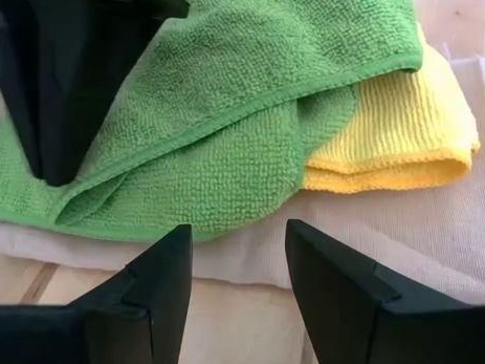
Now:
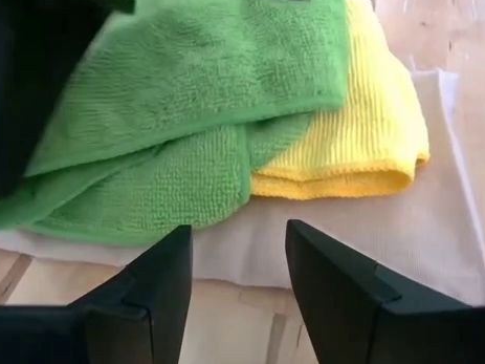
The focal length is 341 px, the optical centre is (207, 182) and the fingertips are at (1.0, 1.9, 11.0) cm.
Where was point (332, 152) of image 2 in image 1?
[378, 143]
